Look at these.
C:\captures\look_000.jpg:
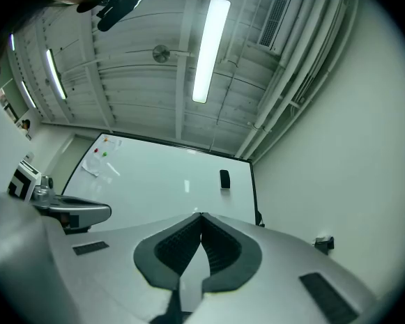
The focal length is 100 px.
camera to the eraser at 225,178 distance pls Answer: roughly 58.7 centimeters
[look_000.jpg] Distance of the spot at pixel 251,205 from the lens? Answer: roughly 55.7 centimeters
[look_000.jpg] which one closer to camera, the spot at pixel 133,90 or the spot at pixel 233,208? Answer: the spot at pixel 233,208
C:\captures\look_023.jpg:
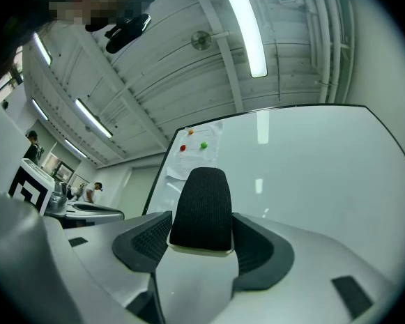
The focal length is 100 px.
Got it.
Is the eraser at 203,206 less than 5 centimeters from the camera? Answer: no
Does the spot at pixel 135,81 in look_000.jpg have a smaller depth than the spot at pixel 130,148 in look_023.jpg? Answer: yes
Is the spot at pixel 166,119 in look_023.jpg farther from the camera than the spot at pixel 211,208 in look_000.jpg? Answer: yes
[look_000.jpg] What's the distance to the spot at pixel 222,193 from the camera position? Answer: roughly 57.0 centimeters
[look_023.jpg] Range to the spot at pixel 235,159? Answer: roughly 32.3 centimeters
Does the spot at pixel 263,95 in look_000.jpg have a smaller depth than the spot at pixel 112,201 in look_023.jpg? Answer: yes
